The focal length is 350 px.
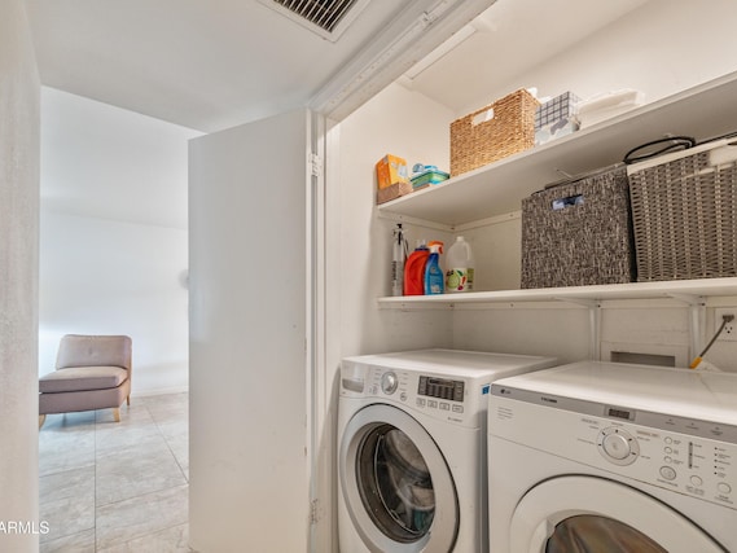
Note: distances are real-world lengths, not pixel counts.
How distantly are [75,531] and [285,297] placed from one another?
188 cm

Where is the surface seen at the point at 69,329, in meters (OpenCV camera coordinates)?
(-3.95, 0.70, 4.68)

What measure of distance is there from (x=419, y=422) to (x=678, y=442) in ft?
2.23

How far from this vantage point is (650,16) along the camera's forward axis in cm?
140

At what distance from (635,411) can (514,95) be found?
1.19m

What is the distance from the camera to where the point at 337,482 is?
152 cm

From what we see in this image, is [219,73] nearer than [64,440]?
Yes

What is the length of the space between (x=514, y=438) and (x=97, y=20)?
1.80m

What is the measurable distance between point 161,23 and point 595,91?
5.67 ft

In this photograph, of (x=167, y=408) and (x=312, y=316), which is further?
(x=167, y=408)

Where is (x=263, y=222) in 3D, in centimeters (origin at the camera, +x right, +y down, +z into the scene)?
(-47, -25, 159)

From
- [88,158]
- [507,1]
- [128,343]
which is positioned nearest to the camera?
[507,1]

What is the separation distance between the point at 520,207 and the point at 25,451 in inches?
84.3

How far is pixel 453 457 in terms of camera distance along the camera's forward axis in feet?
3.54

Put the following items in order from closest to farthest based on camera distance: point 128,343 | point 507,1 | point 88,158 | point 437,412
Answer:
point 437,412 < point 507,1 < point 88,158 < point 128,343

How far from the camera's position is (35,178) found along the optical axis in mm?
1354

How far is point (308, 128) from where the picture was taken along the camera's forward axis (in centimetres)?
152

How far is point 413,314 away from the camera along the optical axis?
6.19 feet

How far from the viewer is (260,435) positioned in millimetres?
1557

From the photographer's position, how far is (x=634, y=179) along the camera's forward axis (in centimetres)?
97

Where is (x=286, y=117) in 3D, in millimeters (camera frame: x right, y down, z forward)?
(-358, -700, 1547)

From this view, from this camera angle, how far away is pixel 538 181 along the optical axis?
1.40 metres

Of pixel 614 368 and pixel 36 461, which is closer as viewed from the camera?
pixel 614 368
